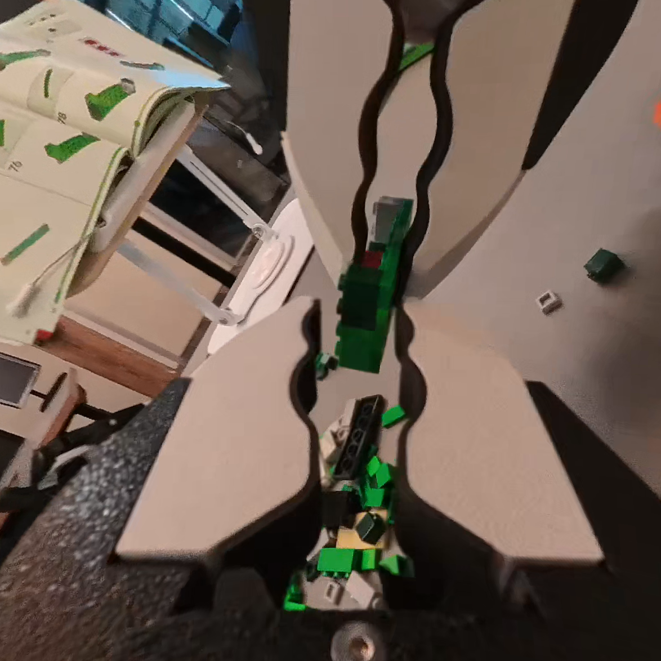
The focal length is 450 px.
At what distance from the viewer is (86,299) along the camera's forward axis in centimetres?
352.0

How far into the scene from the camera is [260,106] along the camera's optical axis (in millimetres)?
3588

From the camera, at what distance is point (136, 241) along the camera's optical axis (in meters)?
3.63

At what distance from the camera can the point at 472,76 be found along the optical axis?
0.11 m

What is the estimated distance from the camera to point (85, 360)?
2308mm

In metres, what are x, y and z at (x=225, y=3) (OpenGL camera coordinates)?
(-1.114, 3.495, -4.987)

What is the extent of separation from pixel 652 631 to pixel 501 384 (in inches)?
1.83

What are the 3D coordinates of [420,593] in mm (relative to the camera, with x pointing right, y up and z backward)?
(34, -99, -167)

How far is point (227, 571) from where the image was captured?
6.1 cm

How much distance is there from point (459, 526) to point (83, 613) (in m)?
0.05

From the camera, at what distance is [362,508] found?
215 mm

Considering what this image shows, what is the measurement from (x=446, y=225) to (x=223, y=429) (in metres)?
0.09

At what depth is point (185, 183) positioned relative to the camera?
390.0 centimetres

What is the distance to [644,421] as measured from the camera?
0.14m

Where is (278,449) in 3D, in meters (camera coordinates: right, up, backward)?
(-0.009, -0.021, -0.079)
